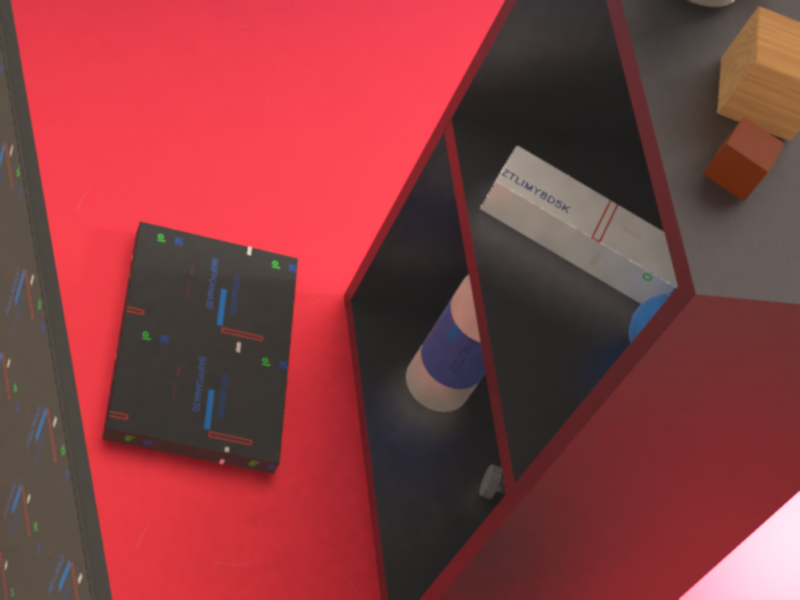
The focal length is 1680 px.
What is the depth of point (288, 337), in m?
1.477
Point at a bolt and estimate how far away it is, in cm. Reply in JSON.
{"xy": [492, 482], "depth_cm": 143.8}
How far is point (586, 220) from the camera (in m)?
1.263
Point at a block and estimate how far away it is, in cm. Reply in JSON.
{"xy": [763, 74], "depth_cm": 99.9}
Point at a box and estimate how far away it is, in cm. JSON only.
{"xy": [582, 227], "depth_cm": 125.8}
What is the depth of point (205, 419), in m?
1.403
